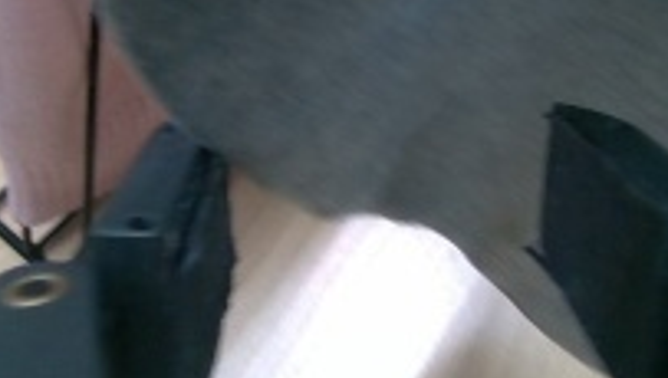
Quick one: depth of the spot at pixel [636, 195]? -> I'd estimate 7.7 centimetres.
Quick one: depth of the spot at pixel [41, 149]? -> I'd estimate 21.3 centimetres.
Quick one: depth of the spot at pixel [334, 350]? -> I'd estimate 25.1 centimetres.
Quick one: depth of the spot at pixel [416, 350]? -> I'd estimate 24.9 centimetres.
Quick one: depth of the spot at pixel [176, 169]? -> I'd estimate 9.0 centimetres.
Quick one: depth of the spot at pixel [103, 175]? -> I'd estimate 26.9 centimetres.
